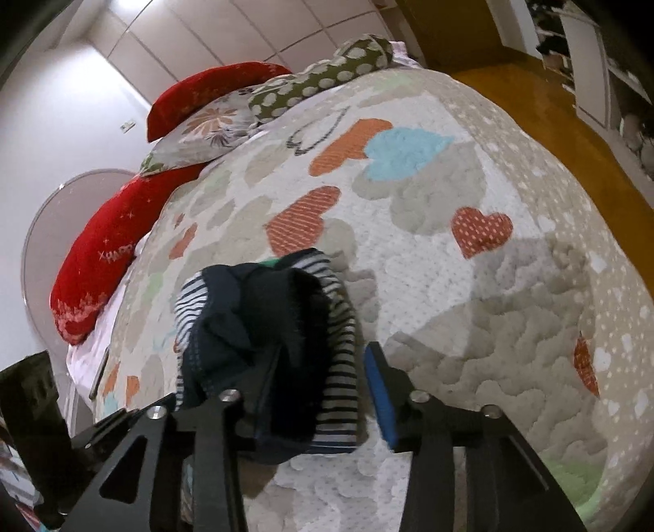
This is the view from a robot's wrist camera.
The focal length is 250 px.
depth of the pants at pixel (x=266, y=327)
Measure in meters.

0.117 m.

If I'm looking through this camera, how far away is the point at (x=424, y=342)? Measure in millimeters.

Maybe 125 mm.

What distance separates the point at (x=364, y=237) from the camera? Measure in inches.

I'd say 7.2 in.

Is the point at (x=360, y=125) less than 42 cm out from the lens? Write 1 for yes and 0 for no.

1

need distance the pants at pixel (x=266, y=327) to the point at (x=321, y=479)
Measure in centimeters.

Around 9.2 cm, point to point.

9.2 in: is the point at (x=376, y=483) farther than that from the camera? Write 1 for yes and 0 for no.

0

